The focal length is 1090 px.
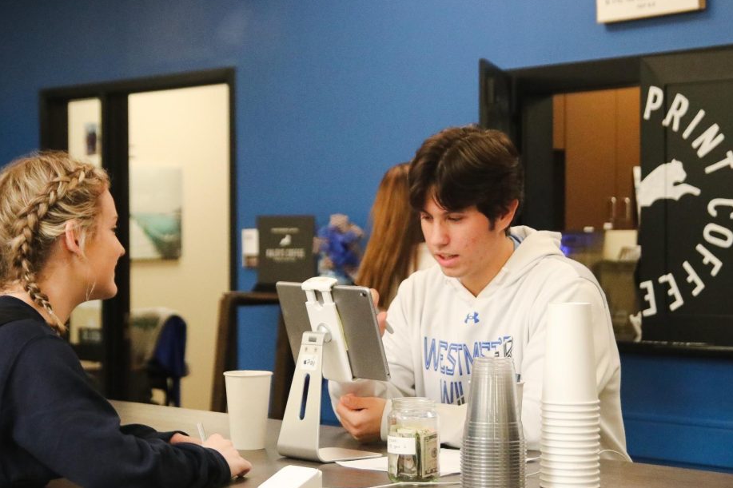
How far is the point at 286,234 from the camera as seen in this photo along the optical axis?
4.62m

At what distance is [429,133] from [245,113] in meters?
1.05

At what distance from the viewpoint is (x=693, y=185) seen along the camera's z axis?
362cm

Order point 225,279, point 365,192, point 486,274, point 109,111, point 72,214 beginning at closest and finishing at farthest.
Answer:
point 72,214 → point 486,274 → point 365,192 → point 109,111 → point 225,279

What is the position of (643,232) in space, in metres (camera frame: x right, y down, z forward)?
(0.94, -0.04, 3.72)

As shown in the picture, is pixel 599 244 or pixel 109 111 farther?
pixel 109 111

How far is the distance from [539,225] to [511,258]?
71.0 inches

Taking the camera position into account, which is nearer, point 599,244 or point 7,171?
point 7,171

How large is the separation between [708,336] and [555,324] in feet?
6.58

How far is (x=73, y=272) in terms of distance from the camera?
186 centimetres

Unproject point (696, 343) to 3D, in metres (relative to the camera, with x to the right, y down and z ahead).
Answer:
(1.09, 0.33, 3.63)

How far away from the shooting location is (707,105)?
11.8 ft

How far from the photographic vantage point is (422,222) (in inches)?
93.1

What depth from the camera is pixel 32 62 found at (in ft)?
19.0

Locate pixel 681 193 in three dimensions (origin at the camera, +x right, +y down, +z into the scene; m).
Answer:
(1.05, -0.17, 3.65)

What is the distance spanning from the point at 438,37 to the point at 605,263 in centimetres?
113

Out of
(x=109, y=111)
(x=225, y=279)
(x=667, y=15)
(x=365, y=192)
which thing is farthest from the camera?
(x=225, y=279)

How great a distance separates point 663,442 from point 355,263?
1.41 m

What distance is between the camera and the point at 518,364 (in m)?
2.28

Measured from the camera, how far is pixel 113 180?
5641 millimetres

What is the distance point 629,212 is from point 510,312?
1.93m

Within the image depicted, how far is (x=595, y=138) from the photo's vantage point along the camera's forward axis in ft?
14.1
